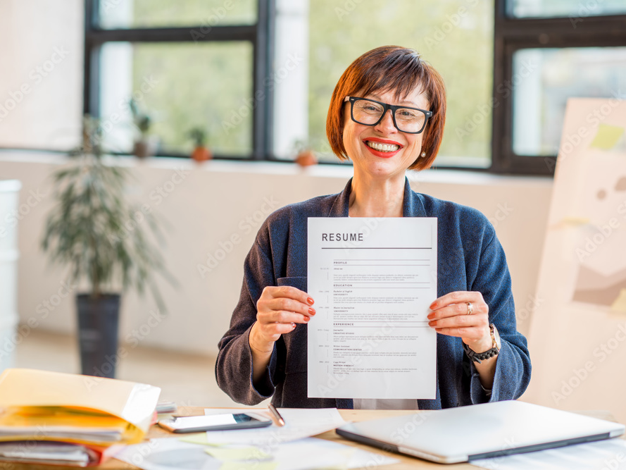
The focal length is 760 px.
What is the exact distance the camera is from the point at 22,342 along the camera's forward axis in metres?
4.63

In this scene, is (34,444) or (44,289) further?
(44,289)

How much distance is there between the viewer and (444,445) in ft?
3.68

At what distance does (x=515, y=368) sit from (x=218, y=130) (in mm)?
3377

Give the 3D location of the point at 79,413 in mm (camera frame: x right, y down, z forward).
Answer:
(-337, 259, 1100)

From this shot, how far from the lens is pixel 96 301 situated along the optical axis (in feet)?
12.4

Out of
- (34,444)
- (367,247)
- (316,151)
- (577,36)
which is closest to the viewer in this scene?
(34,444)

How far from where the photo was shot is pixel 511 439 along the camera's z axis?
1.15m

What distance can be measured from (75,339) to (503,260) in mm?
3662

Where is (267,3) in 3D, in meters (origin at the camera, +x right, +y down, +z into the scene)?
(-0.26, -1.31, 4.33)

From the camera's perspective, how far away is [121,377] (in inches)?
155

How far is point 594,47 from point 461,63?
2.07 ft

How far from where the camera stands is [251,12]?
4.42 metres

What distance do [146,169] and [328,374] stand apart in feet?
10.8

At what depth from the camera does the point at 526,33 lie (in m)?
3.61

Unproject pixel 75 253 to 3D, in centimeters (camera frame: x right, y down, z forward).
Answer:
(-130, 10, 418)

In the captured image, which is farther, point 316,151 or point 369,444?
point 316,151

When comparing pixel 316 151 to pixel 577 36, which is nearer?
pixel 577 36

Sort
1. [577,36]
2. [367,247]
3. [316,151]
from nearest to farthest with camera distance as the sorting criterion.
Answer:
1. [367,247]
2. [577,36]
3. [316,151]

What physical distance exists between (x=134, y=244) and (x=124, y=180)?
401 millimetres

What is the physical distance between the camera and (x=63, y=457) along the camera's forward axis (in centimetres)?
106

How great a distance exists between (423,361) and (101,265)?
276 cm

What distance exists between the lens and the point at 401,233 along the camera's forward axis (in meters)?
1.35
